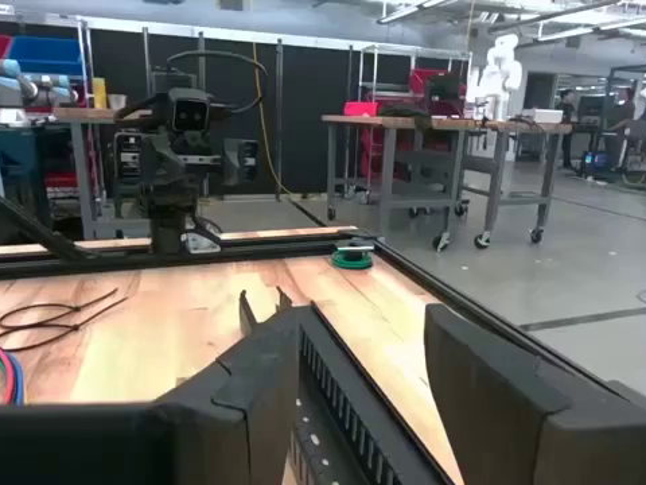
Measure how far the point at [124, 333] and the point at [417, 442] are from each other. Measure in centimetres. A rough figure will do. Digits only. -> 35
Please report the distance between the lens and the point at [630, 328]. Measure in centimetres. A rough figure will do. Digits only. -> 226
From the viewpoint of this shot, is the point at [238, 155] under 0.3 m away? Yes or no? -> no
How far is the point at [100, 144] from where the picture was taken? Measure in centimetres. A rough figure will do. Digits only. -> 239
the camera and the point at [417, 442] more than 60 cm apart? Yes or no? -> no
